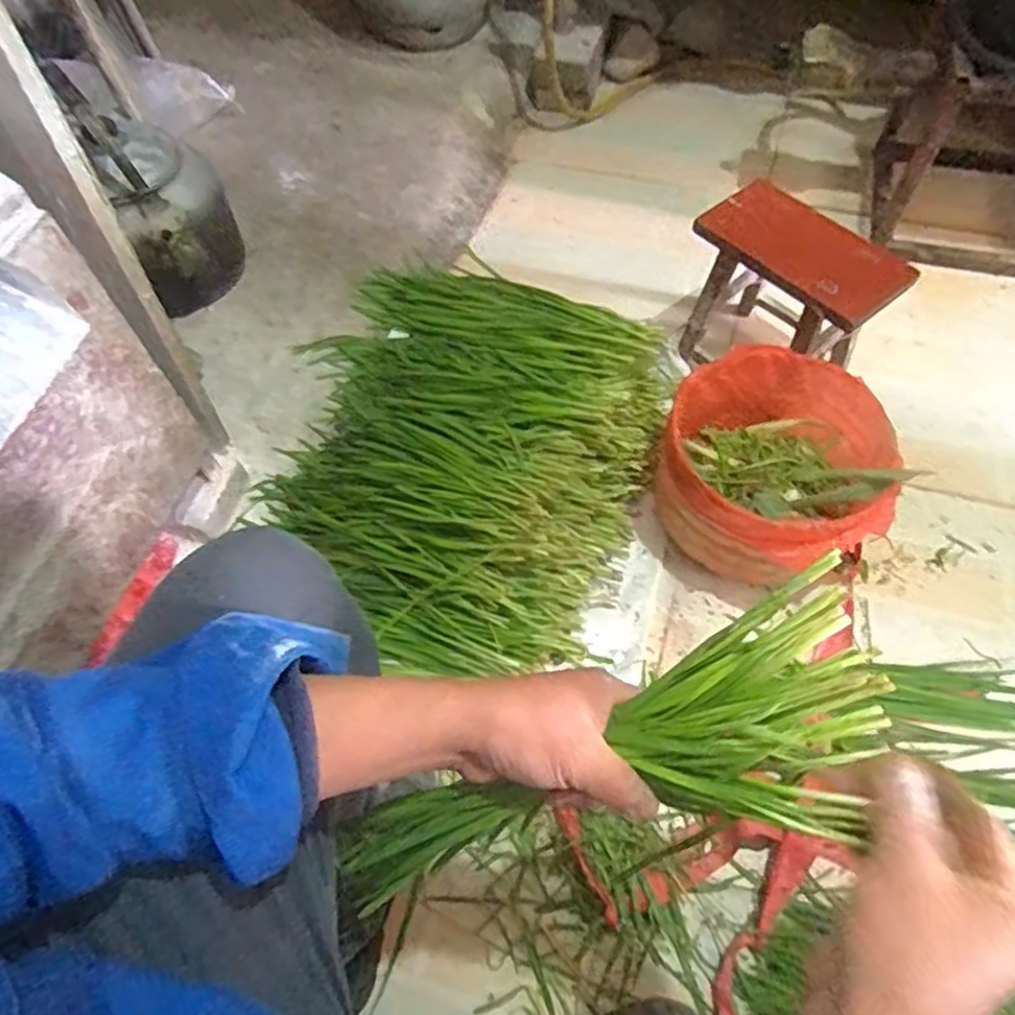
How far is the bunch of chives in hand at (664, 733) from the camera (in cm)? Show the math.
Edges: (345, 894), (844, 617)
True span ≈ 34.1 cm
Span in pixels = √((844 − 345)² + (894 − 617)²) = 571 px
Focal length ≈ 720 px
Distance from the camera = focal length × true span ÷ span in pixels = 720 × 34.1 ÷ 571 = 43.0 cm
